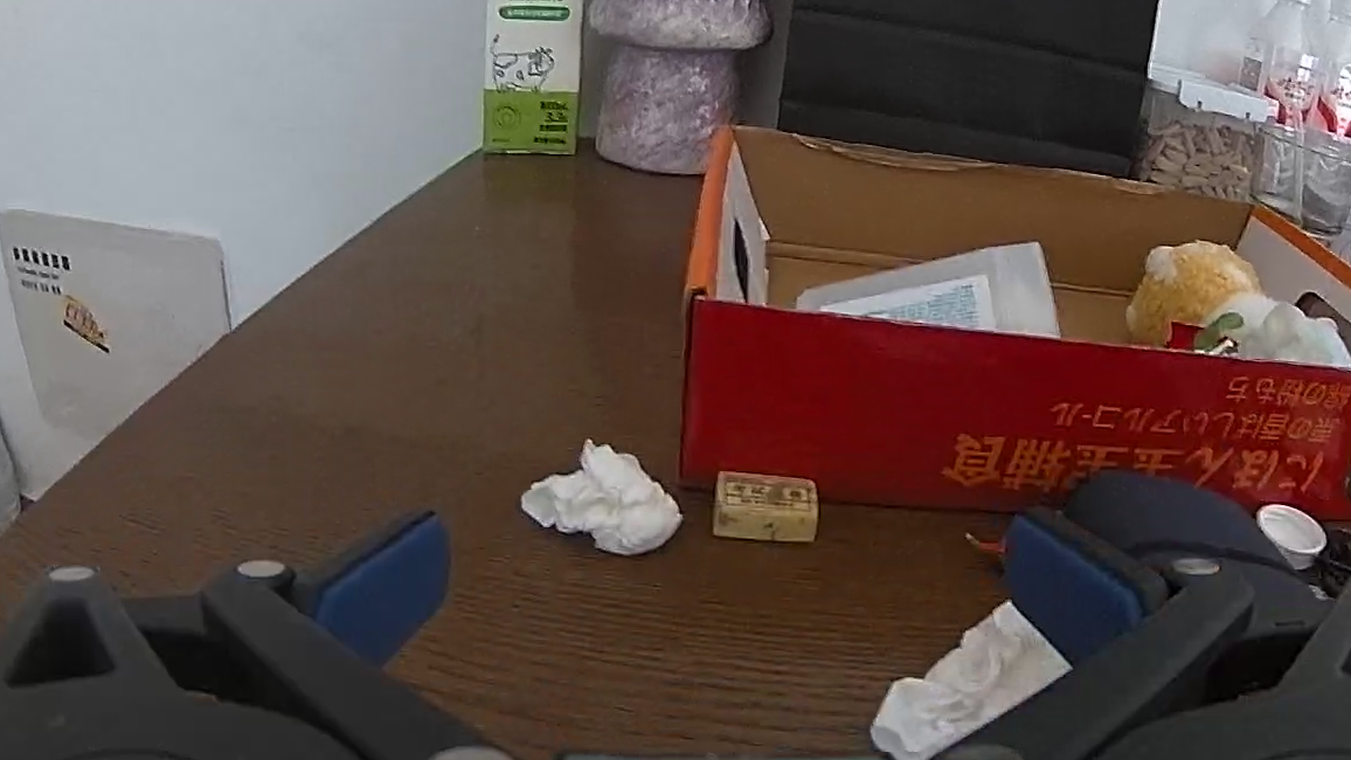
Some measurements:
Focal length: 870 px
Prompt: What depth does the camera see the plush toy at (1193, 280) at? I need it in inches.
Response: 15 inches

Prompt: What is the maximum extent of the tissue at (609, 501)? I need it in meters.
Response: 0.04 meters

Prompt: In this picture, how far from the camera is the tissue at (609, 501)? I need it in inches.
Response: 10 inches

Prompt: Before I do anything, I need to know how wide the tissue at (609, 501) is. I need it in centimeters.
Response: 3 centimeters

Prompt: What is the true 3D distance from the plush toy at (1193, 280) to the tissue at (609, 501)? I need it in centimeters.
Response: 29 centimeters

